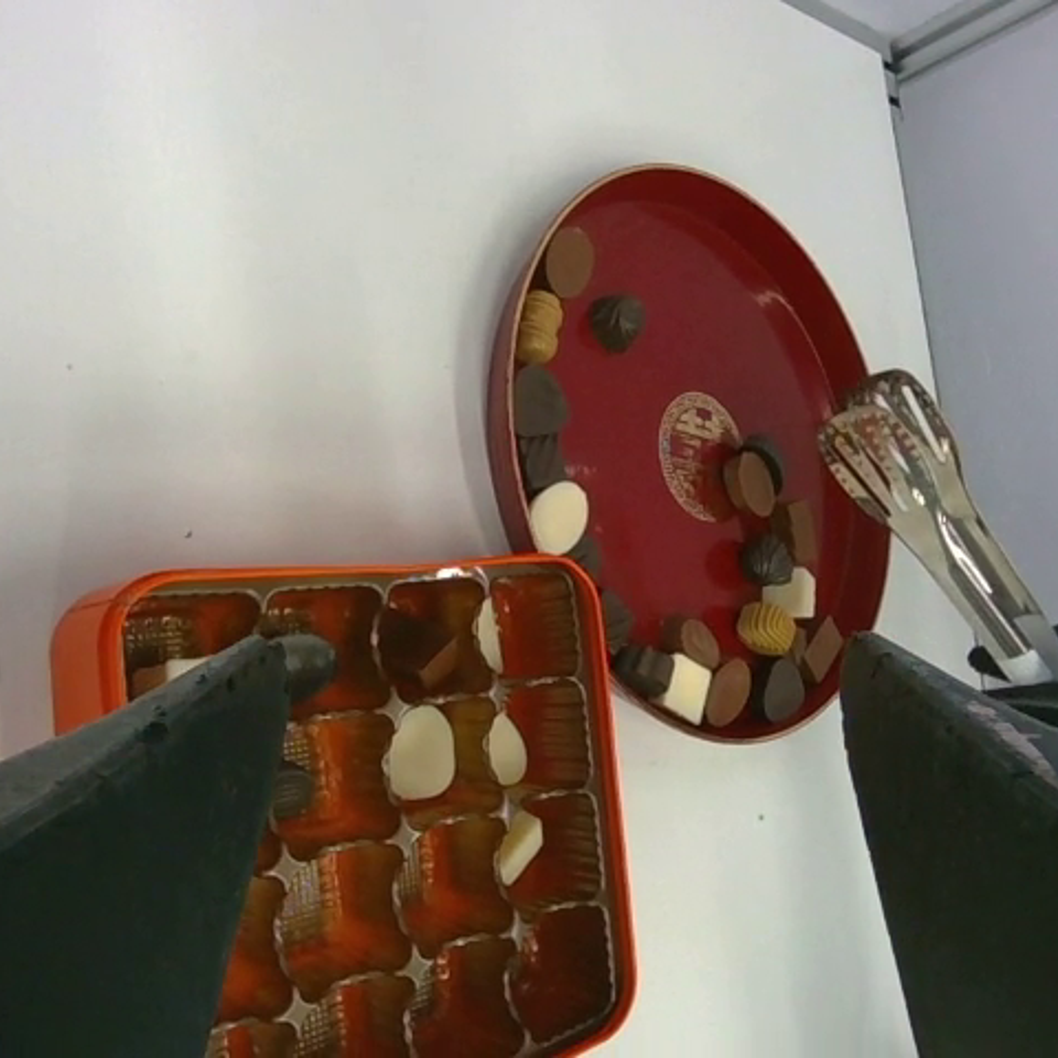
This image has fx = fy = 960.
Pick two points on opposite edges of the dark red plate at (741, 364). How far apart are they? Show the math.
Real size ≈ 23.6 cm
Edge pixels: (645, 166), (705, 623)
Size in pixels = √((705 − 645)² + (623 − 166)²) = 461 px
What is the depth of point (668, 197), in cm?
50.9
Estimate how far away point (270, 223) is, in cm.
36.7
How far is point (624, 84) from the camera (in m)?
0.518
